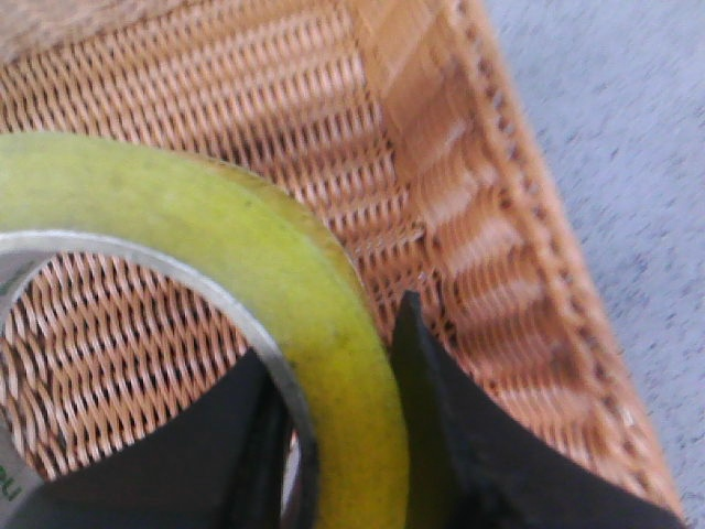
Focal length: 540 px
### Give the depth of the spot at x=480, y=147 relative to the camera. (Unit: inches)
about 7.5 inches

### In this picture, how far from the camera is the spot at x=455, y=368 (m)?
about 0.098 meters

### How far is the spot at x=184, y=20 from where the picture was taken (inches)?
about 10.0 inches

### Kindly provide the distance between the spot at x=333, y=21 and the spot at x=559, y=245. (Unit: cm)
about 14.6 centimeters

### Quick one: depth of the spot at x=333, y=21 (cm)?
about 24.8 centimeters

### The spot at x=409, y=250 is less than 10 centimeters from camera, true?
no

